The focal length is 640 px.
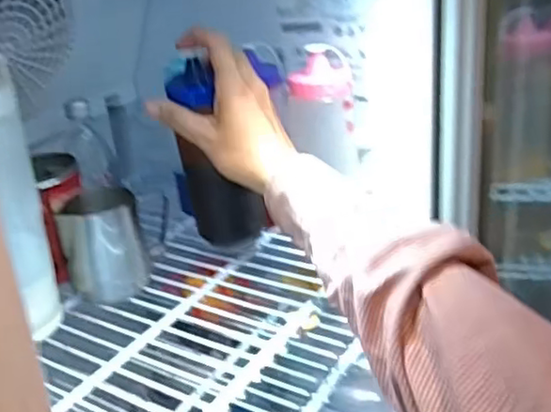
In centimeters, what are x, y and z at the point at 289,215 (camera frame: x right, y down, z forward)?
(1.0, 0.6, 48.1)

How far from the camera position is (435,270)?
38.3 centimetres

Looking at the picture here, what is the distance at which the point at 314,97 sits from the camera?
603 mm

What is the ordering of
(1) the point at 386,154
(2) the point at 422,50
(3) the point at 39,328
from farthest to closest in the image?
1. (1) the point at 386,154
2. (2) the point at 422,50
3. (3) the point at 39,328

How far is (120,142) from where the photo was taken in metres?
0.857

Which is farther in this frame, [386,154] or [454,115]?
[386,154]

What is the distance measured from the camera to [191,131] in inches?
21.32

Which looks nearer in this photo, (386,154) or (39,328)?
(39,328)

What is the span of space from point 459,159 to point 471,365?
32.3 centimetres

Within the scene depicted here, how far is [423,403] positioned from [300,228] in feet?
0.510

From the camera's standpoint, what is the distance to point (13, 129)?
19.69 inches

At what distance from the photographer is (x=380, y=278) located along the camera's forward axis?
39.0 centimetres

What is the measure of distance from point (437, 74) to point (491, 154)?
0.312ft

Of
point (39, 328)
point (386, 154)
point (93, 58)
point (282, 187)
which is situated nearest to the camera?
point (282, 187)

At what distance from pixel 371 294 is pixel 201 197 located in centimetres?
27.3

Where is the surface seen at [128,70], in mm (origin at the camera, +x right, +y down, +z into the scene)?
(-187, -172, 793)

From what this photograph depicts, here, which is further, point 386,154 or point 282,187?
point 386,154

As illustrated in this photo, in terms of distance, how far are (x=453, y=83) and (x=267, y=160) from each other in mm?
207

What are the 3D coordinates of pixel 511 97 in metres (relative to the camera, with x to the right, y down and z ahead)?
(0.221, -0.103, 0.602)

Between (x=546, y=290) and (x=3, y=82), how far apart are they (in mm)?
849

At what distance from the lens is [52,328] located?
567 millimetres

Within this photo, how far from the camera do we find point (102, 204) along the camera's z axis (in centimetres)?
59.4

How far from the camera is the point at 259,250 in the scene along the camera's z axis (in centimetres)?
67.1
